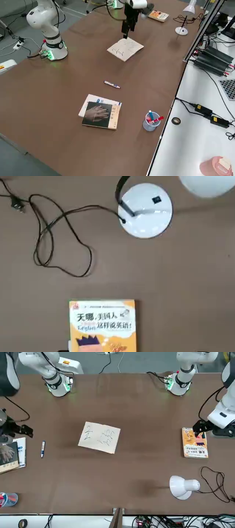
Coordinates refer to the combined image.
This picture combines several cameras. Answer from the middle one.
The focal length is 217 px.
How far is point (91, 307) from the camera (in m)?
0.57
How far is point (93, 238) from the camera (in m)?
0.59
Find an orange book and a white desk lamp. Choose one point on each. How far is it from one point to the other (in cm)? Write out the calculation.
Orange book: pixel (101, 343), depth: about 56.6 cm
White desk lamp: pixel (145, 218), depth: about 55.8 cm
Difference in the image plane: about 34.5 cm
Depth difference = 56.6 - 55.8 = 0.8 cm
Total distance = sqrt(difference in the image plane^2 + depth difference^2) = sqrt(34.5^2 + 0.8^2) = 34.5 cm
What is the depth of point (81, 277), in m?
0.60
